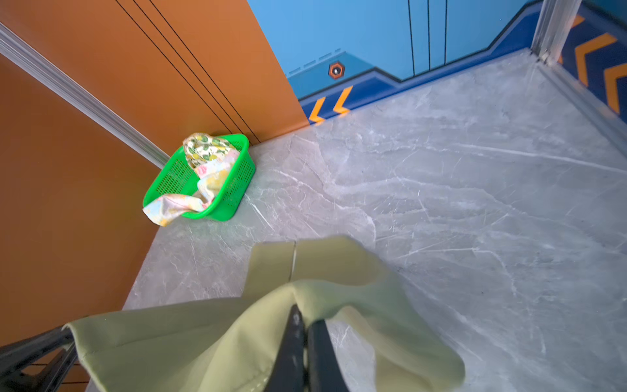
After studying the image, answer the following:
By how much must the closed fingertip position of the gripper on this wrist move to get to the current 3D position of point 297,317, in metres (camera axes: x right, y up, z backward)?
(-0.002, 0.005, 0.011)

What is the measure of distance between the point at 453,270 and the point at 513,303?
72 millimetres

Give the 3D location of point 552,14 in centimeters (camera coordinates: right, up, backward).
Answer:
(51.5, 34.2, -45.8)

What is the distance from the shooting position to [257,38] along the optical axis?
54.6 centimetres

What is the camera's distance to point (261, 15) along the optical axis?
1.670 ft

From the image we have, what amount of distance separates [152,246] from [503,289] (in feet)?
2.954

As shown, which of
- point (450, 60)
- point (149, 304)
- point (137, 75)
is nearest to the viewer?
point (450, 60)

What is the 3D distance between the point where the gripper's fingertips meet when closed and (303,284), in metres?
0.012

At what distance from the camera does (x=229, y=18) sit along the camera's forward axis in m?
0.517

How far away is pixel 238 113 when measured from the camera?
0.720m

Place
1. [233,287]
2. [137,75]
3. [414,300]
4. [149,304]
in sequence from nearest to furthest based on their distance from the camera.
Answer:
[414,300], [233,287], [149,304], [137,75]

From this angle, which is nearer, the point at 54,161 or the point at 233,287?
the point at 233,287

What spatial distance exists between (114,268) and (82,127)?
0.424 m

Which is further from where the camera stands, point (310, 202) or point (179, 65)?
point (179, 65)

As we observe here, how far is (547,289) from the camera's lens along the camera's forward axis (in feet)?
0.942

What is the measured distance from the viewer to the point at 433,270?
0.353m

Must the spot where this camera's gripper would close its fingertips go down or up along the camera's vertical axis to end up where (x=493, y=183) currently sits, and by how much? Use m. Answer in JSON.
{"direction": "up", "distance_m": 0.061}

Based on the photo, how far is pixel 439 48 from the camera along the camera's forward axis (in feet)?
1.767

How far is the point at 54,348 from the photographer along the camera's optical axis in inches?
7.56

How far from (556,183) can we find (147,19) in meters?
0.879

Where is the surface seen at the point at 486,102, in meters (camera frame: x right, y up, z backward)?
(0.387, 0.175, -0.470)

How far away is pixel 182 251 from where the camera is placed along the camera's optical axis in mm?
652

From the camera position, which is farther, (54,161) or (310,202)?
(54,161)

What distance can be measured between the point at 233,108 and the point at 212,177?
248 mm

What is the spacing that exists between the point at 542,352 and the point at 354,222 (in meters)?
0.290

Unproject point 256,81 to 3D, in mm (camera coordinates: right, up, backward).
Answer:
(-143, 292, -635)

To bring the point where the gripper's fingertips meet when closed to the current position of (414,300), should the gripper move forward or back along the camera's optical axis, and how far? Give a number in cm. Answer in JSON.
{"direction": "forward", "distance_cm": 24.7}
